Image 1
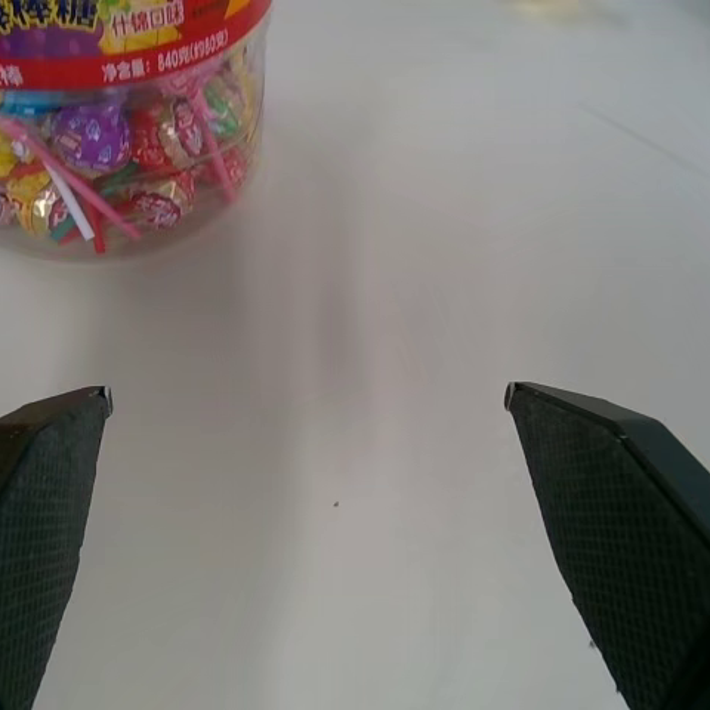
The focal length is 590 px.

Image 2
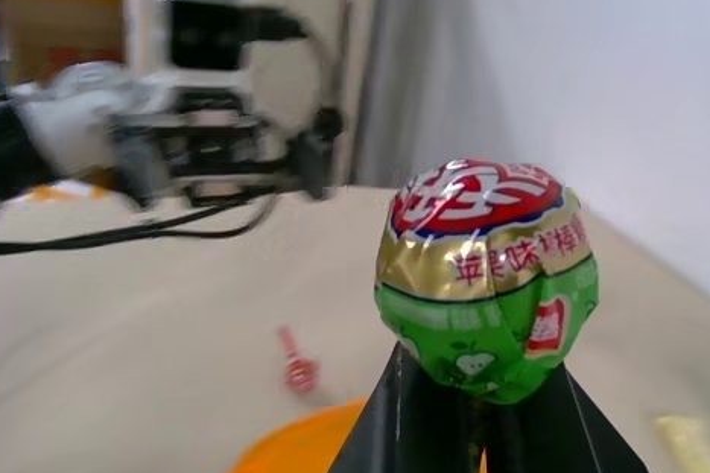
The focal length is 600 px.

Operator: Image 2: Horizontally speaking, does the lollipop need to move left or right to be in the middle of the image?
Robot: left
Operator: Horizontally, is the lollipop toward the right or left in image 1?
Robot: left
